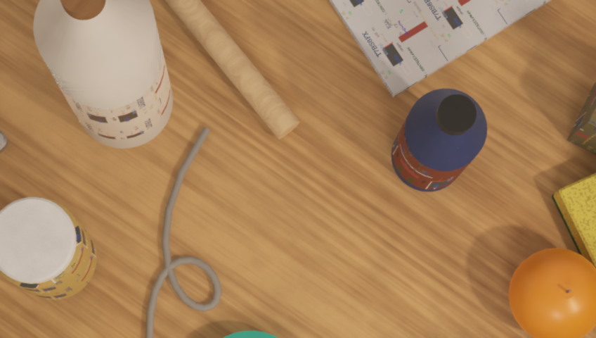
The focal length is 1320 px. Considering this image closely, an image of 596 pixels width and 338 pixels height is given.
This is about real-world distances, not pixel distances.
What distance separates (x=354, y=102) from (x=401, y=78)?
0.048m

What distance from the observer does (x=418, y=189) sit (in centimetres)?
117.7

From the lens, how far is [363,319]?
1158 millimetres

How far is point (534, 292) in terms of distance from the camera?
3.606ft

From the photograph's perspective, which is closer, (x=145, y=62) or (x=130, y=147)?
(x=145, y=62)

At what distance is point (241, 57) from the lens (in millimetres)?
1172

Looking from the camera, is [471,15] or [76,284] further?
[471,15]

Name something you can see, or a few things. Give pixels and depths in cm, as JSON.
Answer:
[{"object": "bottle", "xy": [438, 139], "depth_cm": 104.1}]

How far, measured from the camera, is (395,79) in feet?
3.899

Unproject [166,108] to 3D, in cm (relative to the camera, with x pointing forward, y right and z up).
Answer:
(114.6, -11.4, 5.3)

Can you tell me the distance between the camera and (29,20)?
119.6 cm

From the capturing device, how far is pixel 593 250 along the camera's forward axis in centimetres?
114.5

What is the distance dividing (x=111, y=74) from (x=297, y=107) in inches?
11.01

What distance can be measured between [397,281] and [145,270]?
8.73 inches

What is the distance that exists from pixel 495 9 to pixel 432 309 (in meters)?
0.279

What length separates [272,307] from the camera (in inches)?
45.53

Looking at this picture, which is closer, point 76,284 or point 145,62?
point 145,62

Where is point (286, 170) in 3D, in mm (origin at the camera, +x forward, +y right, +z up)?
(1179, -10, -1)
